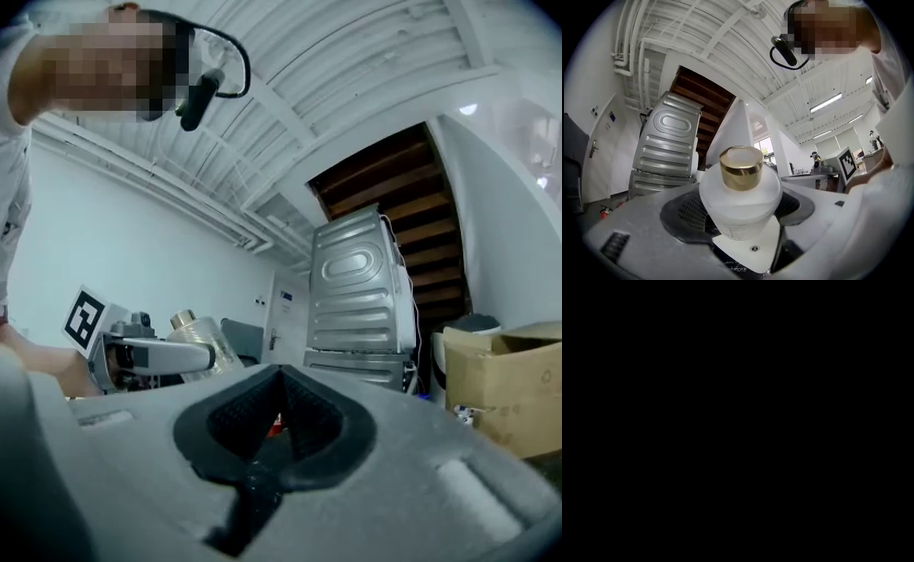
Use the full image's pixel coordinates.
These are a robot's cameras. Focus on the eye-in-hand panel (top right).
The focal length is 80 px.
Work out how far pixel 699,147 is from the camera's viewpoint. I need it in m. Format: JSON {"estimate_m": 2.12}
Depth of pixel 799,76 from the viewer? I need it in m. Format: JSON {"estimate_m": 1.37}
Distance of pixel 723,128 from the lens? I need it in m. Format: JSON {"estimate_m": 2.09}
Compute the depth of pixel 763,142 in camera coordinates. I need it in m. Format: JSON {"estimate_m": 5.41}
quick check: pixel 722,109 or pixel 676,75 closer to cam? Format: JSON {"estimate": "pixel 676,75"}
